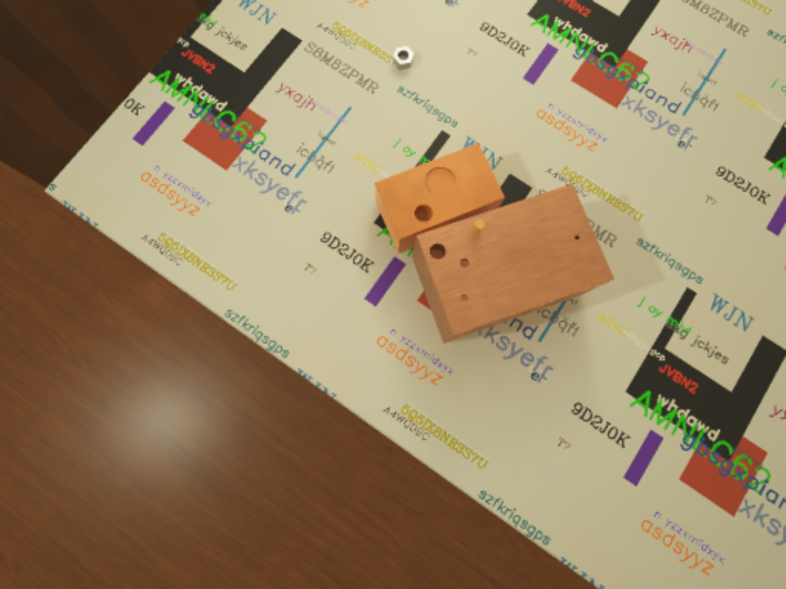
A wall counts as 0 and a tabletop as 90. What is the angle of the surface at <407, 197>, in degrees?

90

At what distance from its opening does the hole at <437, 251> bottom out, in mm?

17

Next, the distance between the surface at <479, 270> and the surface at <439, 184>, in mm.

98

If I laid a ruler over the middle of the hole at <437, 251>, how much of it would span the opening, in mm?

14

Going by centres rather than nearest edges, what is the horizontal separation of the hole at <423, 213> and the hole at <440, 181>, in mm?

35

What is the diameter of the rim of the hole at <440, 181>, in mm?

30

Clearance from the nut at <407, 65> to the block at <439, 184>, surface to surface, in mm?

126

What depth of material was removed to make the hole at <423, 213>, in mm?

13

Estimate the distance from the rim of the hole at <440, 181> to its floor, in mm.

3

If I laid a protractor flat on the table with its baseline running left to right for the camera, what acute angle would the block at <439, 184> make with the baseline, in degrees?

23

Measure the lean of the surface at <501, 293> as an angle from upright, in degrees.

90

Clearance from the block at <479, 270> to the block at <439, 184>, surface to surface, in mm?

9

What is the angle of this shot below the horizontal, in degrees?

79

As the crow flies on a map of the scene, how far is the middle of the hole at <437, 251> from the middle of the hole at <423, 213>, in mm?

44

